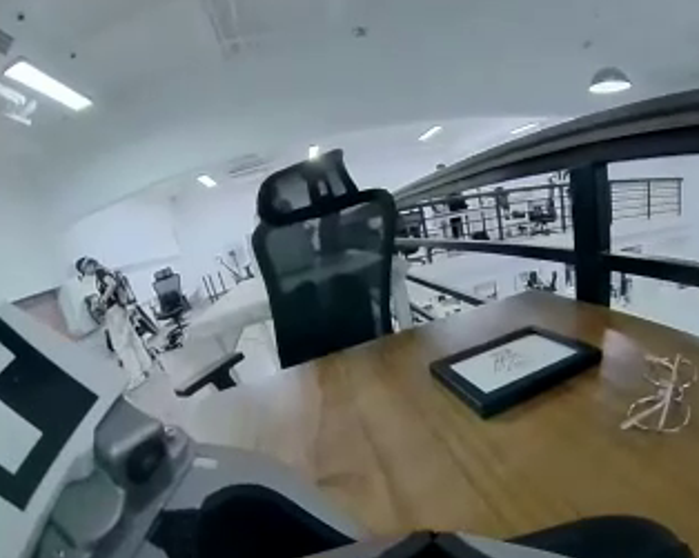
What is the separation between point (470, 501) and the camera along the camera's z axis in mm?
169

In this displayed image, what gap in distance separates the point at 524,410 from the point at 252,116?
4.514 metres

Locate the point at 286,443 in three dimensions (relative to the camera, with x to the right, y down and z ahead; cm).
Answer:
(-6.9, 15.8, 31.0)

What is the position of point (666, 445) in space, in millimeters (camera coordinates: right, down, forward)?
(212, 102, 142)

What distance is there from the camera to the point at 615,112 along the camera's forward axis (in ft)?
1.241

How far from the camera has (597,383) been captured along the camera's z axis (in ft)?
0.782

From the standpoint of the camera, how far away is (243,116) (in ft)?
13.210

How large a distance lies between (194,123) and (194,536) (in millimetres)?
4569

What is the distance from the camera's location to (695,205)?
3.712m

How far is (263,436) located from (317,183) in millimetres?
841

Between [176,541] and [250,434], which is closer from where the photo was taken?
[176,541]

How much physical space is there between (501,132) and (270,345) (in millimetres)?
5060

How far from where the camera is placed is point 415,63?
139.85 inches

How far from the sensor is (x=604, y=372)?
0.250 metres

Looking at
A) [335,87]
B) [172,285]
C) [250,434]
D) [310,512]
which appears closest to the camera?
[310,512]

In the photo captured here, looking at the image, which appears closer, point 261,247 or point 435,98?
point 261,247

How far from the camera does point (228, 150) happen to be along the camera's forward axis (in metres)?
4.506

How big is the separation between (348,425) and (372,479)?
0.087 m

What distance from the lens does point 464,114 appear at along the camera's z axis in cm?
435.4

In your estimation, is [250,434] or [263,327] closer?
[250,434]

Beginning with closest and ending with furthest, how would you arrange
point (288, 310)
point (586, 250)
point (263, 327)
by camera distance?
point (586, 250) → point (288, 310) → point (263, 327)

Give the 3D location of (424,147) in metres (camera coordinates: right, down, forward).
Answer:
(1.064, -2.045, 5.170)

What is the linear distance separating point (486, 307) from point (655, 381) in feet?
1.068
